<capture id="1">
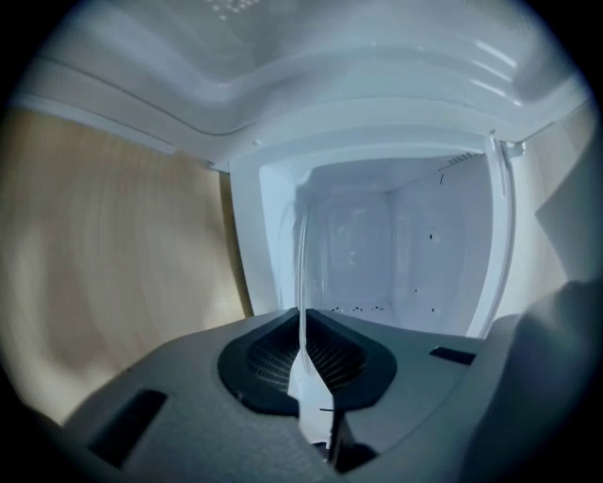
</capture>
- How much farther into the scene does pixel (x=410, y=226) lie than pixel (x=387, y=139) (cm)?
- 15.9 centimeters
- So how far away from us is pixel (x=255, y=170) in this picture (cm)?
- 9.1 centimeters
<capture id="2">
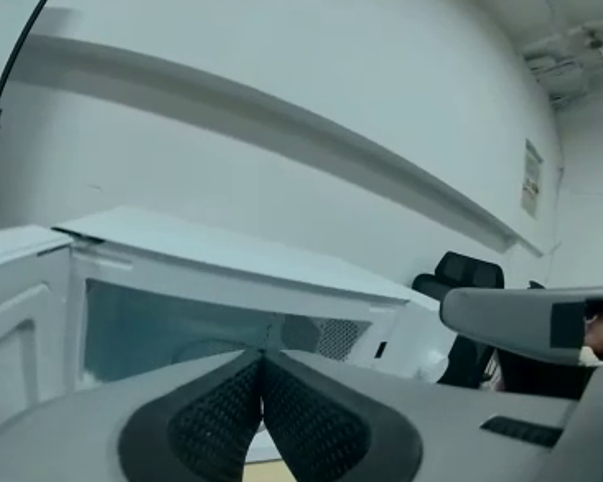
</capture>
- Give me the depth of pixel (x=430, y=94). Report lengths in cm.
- 105.9 centimeters
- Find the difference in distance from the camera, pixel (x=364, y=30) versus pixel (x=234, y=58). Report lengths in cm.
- 17.3 centimeters
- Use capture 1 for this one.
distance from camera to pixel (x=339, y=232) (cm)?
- 33.2 centimeters
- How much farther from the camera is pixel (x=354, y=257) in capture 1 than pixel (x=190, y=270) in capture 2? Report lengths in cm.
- 15.9 centimeters
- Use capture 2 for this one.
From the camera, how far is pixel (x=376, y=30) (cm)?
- 90.3 centimeters
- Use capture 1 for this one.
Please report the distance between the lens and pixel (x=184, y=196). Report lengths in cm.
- 7.8 centimeters
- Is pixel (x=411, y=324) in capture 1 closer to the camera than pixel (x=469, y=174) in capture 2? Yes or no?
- yes
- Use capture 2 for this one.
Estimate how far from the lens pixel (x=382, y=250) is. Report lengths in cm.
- 121.7 centimeters
